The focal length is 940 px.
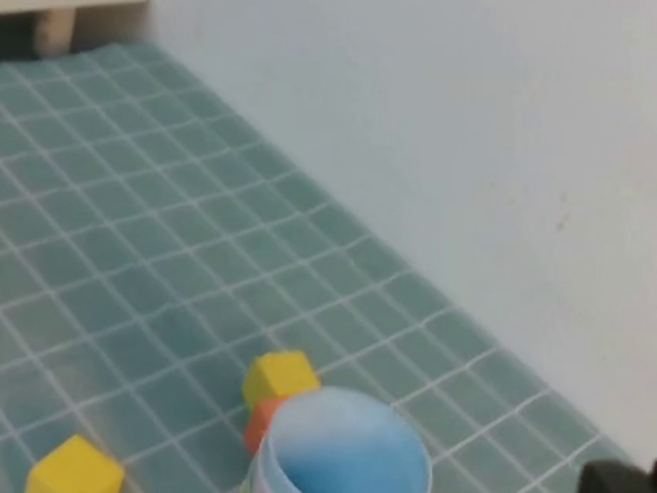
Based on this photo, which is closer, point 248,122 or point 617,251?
point 617,251

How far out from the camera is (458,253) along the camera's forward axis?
694mm

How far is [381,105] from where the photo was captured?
0.713 metres

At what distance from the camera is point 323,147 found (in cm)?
76.5

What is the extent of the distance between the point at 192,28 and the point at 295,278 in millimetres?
300

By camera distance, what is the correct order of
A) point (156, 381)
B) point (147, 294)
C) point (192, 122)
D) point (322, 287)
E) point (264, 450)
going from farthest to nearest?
point (192, 122), point (322, 287), point (147, 294), point (156, 381), point (264, 450)

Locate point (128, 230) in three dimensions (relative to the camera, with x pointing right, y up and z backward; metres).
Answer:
(-0.140, 0.012, -0.653)

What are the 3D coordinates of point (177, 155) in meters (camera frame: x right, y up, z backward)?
(-0.120, 0.073, -0.744)

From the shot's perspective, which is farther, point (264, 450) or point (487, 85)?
point (487, 85)

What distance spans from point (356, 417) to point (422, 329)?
23.6 cm

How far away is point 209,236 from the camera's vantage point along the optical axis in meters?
0.678

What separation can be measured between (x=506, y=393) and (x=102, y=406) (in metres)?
0.275

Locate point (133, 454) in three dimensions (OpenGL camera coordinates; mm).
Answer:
(-107, -114, -508)

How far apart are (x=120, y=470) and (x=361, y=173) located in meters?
0.347

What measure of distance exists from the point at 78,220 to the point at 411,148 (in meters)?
0.247

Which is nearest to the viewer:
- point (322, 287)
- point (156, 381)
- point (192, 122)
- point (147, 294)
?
point (156, 381)

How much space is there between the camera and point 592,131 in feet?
1.961

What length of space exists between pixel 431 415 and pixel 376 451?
17.0 cm

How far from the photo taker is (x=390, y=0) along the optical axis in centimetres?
68.5

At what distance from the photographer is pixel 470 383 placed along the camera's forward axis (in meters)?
0.643

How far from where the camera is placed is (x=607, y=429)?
64.0cm

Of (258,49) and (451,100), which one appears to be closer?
(451,100)

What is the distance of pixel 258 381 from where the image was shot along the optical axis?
0.555 meters
